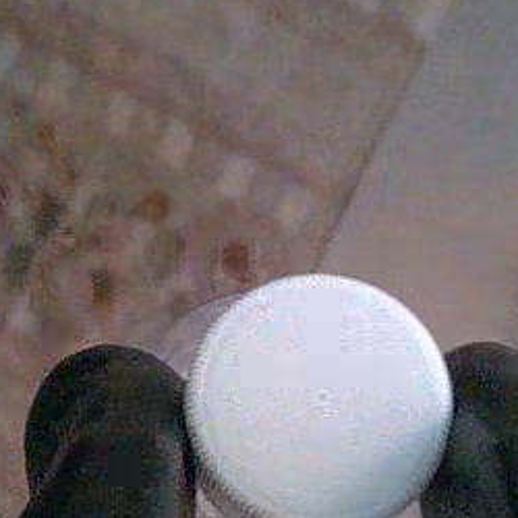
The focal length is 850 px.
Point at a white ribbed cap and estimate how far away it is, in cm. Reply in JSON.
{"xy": [318, 400], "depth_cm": 8.6}
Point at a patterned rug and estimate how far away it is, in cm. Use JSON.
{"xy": [119, 148], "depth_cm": 65.7}
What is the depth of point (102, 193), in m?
0.666
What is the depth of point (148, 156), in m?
0.654
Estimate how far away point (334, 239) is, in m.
0.640
